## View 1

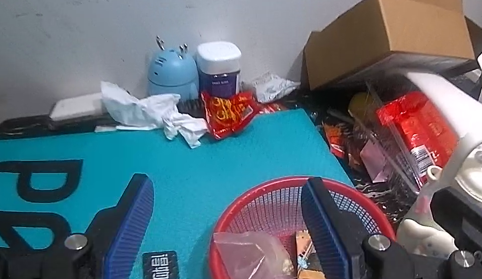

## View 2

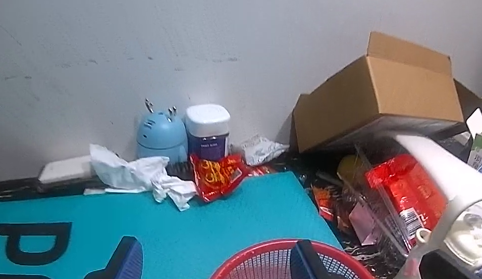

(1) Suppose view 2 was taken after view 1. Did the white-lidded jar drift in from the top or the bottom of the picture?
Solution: the top
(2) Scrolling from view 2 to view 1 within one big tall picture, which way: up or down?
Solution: down
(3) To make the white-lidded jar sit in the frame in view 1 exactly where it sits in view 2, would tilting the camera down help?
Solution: no
